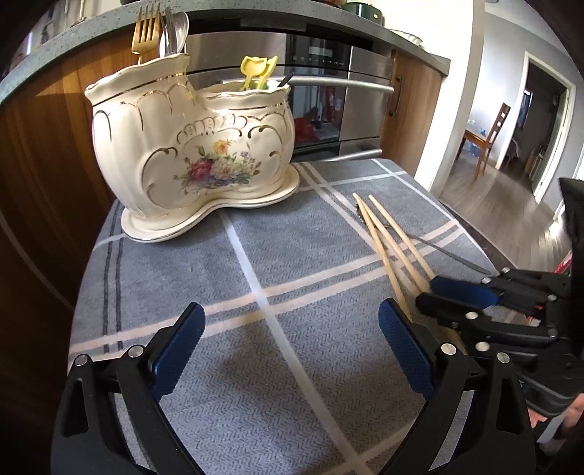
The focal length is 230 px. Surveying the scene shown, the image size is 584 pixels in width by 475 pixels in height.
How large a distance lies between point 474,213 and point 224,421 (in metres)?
1.707

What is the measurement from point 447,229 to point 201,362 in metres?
0.274

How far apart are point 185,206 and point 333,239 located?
131 mm

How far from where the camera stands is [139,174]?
11.9 cm

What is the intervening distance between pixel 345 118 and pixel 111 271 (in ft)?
2.007

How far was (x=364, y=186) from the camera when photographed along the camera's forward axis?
0.264 meters

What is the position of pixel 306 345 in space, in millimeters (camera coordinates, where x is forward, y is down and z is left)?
(131, 66, -9)

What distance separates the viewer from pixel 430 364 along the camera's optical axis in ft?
0.200

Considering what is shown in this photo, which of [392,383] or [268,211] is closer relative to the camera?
[392,383]

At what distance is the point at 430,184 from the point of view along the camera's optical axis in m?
0.966

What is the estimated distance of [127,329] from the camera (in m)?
0.123

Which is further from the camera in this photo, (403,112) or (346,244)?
(403,112)

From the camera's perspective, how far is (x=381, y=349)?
0.424 ft

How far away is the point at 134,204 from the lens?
0.140 meters

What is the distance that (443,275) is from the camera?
173 mm

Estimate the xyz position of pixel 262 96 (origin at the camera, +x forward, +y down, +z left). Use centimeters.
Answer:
(13.4, -10.2, 2.1)

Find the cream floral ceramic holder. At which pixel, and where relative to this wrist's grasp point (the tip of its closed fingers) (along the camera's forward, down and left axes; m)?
[197,154], offset (0.011, -0.097, 0.067)

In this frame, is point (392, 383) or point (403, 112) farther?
point (403, 112)

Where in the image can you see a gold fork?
[146, 27]
